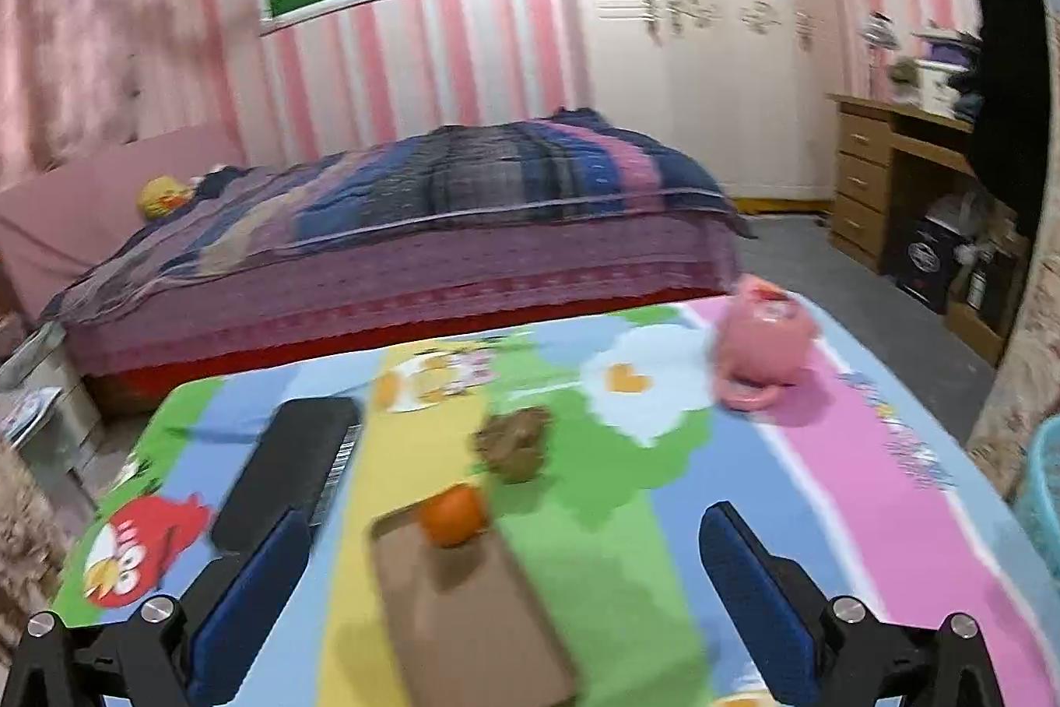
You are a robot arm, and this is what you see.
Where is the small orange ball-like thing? It is on one end of the flat brown tray-like object.
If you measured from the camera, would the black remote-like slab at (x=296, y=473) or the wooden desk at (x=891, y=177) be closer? The black remote-like slab
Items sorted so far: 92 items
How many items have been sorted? So far, 92 items have been sorted.
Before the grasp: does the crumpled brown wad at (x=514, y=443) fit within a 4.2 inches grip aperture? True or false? True
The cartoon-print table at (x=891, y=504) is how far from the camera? 8.7 inches
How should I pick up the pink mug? Grip it gently by its handle or around its body, keeping it upright in case it holds something.
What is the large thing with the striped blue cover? A bed
